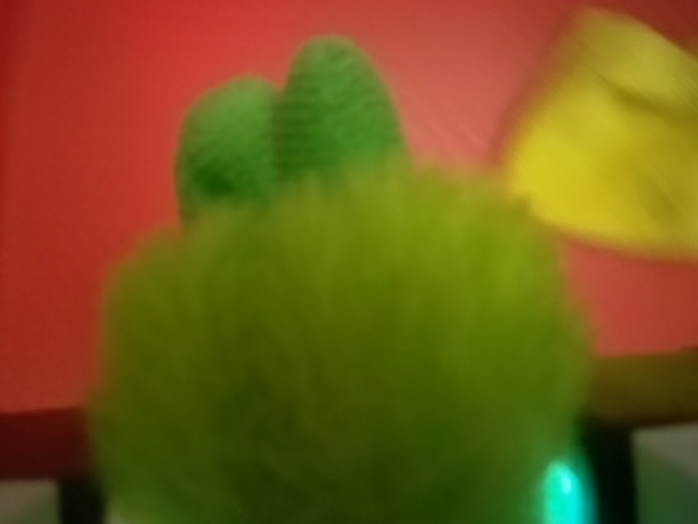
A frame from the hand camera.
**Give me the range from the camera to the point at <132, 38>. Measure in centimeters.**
19.9 cm

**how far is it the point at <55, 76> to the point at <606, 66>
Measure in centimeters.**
20.8 cm

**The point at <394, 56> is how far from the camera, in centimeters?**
19.9 cm

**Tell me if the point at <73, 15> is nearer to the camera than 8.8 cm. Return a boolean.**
False

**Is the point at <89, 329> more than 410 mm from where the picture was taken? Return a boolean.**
False

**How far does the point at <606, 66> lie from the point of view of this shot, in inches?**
7.4 in

